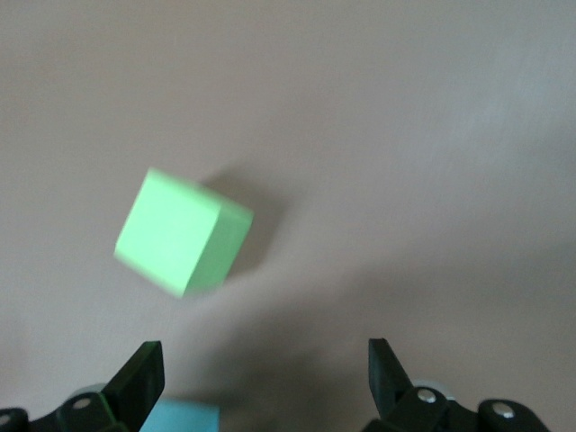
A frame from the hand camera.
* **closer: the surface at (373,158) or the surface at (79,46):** the surface at (373,158)
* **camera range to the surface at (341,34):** 255 millimeters
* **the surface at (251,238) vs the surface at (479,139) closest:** the surface at (479,139)
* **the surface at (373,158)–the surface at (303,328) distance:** 134 millimeters
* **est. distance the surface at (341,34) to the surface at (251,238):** 167 millimeters
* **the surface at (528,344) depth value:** 219 millimeters
